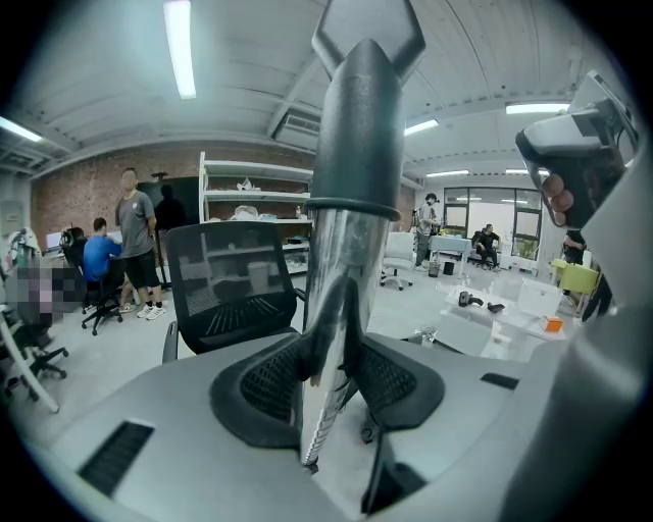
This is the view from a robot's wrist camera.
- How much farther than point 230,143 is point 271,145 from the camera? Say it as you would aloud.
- thirty-nine centimetres
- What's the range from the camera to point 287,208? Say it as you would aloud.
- three hundred five centimetres
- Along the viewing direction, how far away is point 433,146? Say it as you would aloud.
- two hundred eighty-seven centimetres
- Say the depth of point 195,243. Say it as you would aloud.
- fifty-one centimetres
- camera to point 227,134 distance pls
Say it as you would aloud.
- two hundred three centimetres
